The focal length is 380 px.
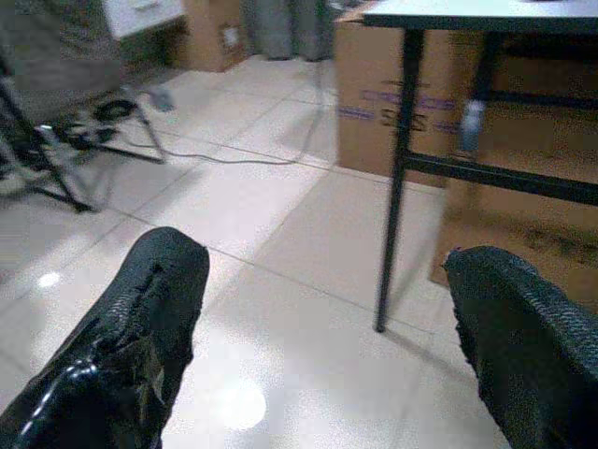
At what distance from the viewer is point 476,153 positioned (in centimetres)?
69.4

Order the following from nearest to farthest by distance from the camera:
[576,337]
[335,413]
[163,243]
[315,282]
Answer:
[576,337], [163,243], [335,413], [315,282]

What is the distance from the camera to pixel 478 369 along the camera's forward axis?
8.9 centimetres

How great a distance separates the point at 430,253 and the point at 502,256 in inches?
40.99

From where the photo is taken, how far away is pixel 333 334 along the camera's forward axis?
0.91 metres

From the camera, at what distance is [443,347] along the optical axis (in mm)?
857

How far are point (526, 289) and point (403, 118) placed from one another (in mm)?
568

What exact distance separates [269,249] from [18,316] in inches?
28.22

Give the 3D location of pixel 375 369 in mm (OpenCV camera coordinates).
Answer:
(171, 328, 839)

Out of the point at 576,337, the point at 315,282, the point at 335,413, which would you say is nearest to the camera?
the point at 576,337

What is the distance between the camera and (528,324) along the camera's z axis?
69 millimetres

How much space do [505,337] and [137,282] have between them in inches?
2.89

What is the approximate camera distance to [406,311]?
0.94m

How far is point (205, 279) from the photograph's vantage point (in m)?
0.10

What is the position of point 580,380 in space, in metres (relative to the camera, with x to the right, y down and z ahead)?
(0.043, 0.024, 0.058)

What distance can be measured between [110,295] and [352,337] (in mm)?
885

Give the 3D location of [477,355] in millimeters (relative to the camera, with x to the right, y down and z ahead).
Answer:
(42, 32, 89)

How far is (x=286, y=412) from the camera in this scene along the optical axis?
79.0 cm

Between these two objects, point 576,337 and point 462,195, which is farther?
point 462,195

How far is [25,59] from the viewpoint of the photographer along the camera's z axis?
104.2 cm

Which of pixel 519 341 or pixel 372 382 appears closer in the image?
pixel 519 341

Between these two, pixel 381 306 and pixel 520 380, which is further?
pixel 381 306

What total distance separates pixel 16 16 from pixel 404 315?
1.24 metres
